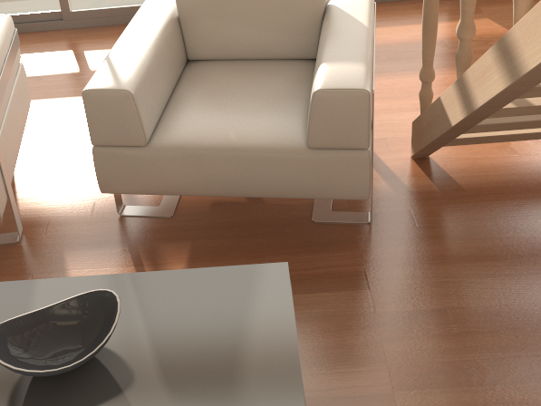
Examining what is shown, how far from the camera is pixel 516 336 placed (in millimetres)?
2295

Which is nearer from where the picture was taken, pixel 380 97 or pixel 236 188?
pixel 236 188

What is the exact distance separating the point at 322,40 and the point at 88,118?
81cm

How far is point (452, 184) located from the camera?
9.61 feet

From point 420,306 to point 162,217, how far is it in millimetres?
961

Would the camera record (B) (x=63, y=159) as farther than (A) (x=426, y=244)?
Yes

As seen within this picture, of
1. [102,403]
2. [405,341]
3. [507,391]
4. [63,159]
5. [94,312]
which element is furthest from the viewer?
[63,159]

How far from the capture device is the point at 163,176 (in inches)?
101

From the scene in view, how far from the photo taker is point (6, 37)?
2.92 m

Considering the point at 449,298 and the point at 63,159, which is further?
the point at 63,159

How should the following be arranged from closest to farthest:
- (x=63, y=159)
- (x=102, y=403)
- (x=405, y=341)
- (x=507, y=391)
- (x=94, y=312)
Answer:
(x=102, y=403)
(x=94, y=312)
(x=507, y=391)
(x=405, y=341)
(x=63, y=159)

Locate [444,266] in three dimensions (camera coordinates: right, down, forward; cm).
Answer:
(54, 20, 255)

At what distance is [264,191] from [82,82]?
164cm

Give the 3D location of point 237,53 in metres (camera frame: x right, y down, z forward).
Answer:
(-0.12, -0.56, 2.95)

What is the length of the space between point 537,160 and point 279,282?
4.60 ft

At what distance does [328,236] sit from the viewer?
2.71 m

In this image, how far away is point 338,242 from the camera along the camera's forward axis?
8.80 feet

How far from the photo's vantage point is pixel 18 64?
10.1ft

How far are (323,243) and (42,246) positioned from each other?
96 centimetres

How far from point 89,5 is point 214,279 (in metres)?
2.74

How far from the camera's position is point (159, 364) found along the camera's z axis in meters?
1.85

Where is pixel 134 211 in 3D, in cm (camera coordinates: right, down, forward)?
(-49, 3, 288)

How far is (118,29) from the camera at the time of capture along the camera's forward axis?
436 centimetres
